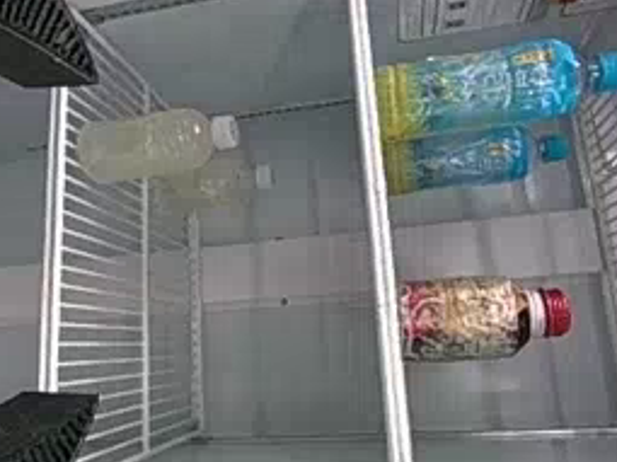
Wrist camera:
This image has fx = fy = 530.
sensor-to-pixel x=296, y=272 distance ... 0.753 m
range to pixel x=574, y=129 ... 0.740 m
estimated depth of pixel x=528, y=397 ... 0.684 m
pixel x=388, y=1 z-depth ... 0.554 m
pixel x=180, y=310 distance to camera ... 0.773 m
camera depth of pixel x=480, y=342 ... 0.400 m
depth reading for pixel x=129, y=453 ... 0.583 m
